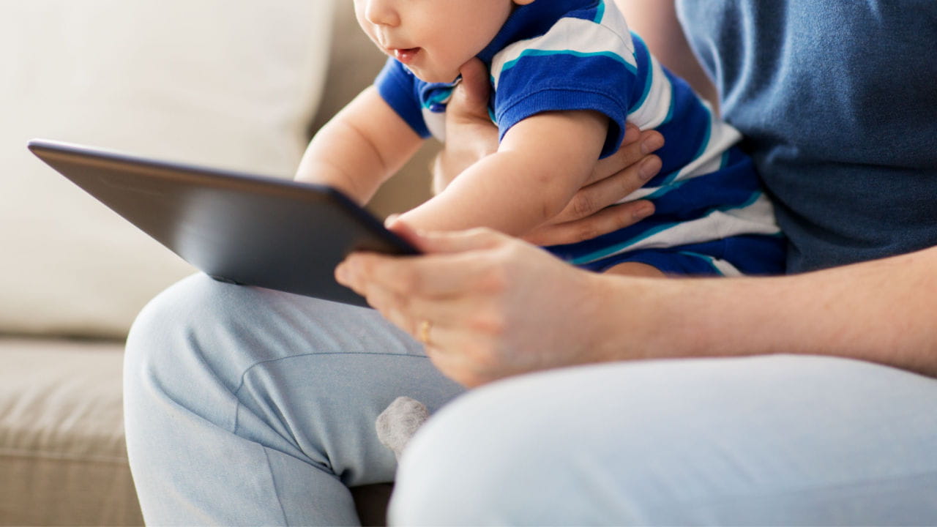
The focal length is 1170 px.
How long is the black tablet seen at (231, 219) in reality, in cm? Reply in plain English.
Judging from the image, the black tablet seen at (231, 219) is about 22.0 centimeters long.
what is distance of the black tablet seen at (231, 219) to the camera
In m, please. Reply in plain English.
Along the camera's viewing axis, the black tablet seen at (231, 219) is 0.638 meters out.
